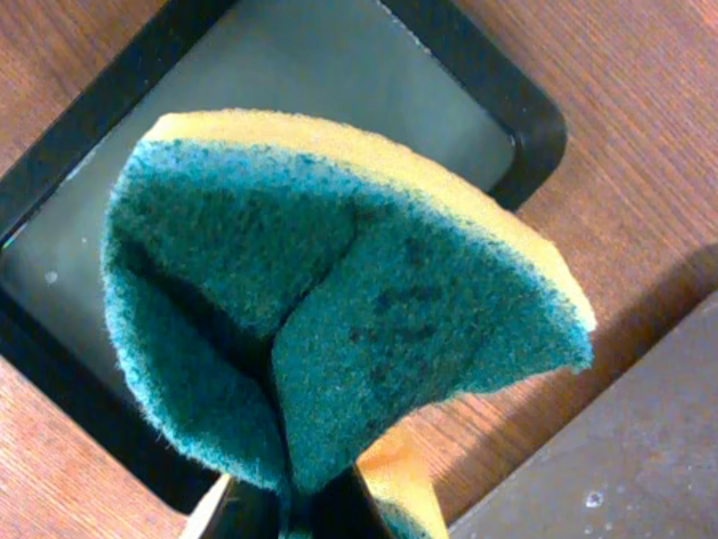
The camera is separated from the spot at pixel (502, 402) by 0.311 meters.
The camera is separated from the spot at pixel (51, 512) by 0.274 meters.
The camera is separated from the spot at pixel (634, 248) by 0.319 meters.
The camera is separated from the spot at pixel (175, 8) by 0.245 meters.
